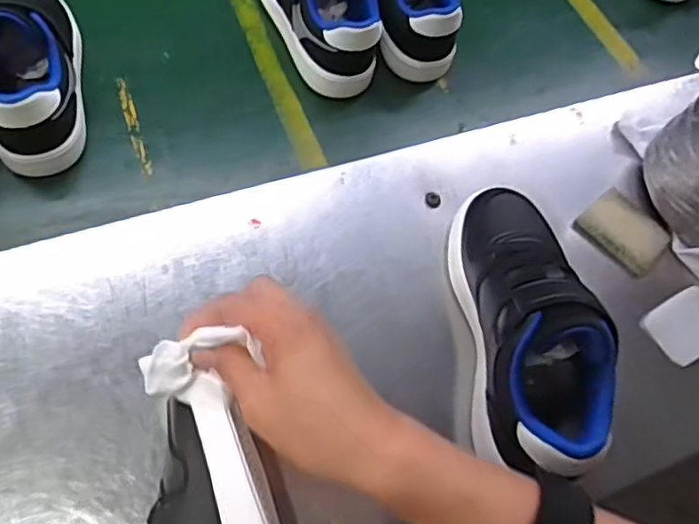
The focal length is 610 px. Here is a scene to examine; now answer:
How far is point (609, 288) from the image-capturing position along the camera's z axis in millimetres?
479

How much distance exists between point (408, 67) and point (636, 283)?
0.253 meters

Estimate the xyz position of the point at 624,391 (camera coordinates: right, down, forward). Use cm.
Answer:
(18.8, 8.6, 46.6)

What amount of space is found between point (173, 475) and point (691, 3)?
0.690 m

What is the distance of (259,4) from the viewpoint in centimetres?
54.9

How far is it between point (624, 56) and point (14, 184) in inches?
22.44

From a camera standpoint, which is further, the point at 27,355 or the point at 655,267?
the point at 655,267

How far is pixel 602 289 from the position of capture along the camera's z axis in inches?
18.85

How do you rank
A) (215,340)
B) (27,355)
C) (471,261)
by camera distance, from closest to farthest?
(215,340) → (27,355) → (471,261)

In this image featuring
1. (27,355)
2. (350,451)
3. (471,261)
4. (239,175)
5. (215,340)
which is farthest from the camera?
(239,175)

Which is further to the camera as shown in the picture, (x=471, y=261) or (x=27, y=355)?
(x=471, y=261)

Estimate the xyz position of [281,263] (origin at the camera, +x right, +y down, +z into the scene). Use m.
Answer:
(-0.049, 0.000, 0.429)

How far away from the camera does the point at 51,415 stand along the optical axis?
36.6 centimetres

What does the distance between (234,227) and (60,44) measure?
185mm

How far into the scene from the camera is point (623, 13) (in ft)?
2.099

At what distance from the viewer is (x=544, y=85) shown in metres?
0.583

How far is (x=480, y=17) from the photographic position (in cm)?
58.7

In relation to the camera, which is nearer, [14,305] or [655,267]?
[14,305]

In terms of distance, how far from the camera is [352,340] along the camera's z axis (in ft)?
1.423

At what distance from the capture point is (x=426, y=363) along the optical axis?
44.1 centimetres

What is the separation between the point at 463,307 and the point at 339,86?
21.8cm

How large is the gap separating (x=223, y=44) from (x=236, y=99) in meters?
0.064

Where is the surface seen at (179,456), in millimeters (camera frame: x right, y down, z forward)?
(-86, 95, 314)
